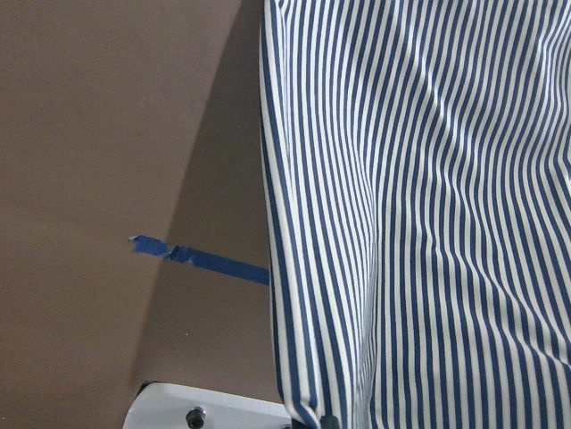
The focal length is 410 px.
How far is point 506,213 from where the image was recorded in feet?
0.978

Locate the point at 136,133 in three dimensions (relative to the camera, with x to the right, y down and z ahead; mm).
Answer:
(-86, -48, 239)

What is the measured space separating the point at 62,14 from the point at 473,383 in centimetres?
31.9

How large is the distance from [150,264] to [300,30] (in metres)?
0.166

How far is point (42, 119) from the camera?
23.0cm

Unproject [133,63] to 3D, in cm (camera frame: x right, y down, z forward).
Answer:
(-8.6, -8.6, 23.4)

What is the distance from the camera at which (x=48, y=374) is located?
24.9 cm

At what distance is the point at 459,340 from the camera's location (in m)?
0.264

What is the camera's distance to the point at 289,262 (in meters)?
0.170

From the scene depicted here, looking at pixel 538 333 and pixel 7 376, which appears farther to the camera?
pixel 538 333

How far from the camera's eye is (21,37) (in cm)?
22.3

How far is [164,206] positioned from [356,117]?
132 millimetres

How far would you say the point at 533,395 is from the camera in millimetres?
249

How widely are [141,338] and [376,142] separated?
0.640 feet

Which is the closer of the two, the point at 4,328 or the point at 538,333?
the point at 4,328

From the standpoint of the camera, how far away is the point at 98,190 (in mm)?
240

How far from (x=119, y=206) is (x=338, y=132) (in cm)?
13.8

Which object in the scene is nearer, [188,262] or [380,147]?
[188,262]

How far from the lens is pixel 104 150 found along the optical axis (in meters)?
0.238

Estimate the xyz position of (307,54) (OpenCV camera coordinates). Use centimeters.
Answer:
(1.3, -9.6, 24.7)

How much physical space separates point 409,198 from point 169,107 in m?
0.165
